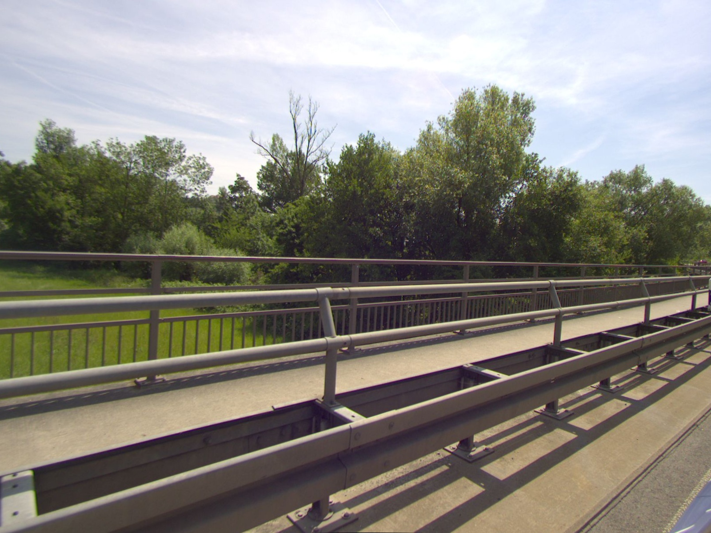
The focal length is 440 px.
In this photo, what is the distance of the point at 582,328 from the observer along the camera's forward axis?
8.52 m

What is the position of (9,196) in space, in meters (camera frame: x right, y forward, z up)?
(-53.45, 70.15, 10.42)

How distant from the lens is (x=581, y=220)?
24831mm

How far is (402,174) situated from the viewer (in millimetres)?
26268

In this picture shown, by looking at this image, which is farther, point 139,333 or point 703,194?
point 703,194

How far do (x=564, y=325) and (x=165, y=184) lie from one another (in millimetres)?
58061

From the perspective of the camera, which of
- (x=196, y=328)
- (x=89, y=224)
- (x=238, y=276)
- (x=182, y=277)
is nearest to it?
(x=196, y=328)

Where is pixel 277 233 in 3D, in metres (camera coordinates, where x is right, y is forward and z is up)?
(-5.73, 32.83, 2.34)

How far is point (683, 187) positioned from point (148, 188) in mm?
69686

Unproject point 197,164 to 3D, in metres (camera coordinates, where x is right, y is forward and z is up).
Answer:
(-21.01, 59.60, 13.17)

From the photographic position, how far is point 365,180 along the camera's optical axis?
86.3 ft

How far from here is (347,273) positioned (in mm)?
28561

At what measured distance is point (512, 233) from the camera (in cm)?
2398

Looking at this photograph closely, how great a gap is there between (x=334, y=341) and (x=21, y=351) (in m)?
15.1

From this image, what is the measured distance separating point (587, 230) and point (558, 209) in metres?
3.73

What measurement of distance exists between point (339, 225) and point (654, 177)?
149 ft

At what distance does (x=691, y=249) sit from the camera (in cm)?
4830

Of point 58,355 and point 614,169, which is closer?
point 58,355

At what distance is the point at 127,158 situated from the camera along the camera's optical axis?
6140 cm

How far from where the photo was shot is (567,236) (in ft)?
85.3

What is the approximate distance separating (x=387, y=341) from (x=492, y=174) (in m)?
11.1

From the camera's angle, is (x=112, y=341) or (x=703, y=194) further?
(x=703, y=194)

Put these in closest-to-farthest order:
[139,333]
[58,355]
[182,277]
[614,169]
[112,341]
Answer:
[58,355], [112,341], [139,333], [182,277], [614,169]
